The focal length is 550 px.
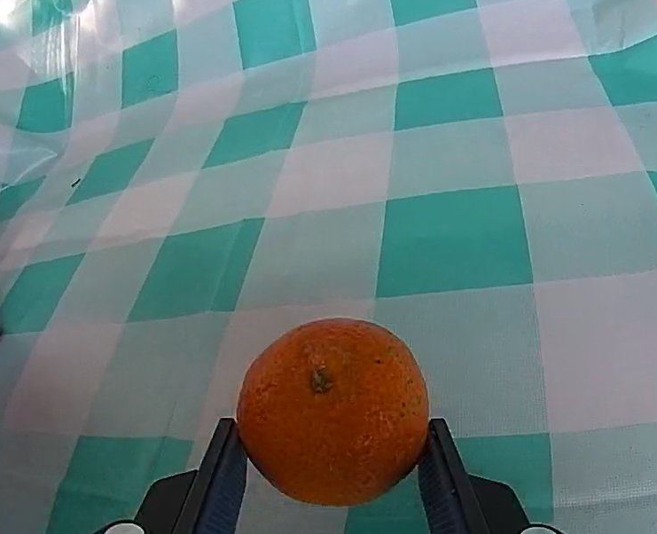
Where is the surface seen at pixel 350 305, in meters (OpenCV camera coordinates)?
(0.008, 0.014, 0.199)

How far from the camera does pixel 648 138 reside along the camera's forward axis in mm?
214

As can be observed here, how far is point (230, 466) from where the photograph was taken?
10.3 centimetres

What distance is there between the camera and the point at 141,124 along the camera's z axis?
39.4cm

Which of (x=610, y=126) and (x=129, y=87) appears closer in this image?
(x=610, y=126)

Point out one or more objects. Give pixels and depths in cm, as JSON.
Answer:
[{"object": "orange", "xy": [333, 412], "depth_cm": 10.2}]

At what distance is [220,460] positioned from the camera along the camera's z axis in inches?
3.97

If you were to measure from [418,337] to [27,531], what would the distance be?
16.4 cm

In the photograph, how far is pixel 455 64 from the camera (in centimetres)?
30.7

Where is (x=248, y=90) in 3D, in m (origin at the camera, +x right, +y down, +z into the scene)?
(-0.056, -0.125, 0.369)

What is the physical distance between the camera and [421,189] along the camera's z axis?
23.4 cm

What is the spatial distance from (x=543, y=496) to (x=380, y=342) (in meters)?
0.067

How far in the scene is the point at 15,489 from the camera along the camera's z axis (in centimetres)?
18.4

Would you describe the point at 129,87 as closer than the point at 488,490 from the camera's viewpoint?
No

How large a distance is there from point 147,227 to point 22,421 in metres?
0.124

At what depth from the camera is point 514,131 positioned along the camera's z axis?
24.5cm

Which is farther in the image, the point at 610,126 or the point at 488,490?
the point at 610,126

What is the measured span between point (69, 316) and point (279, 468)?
191 mm
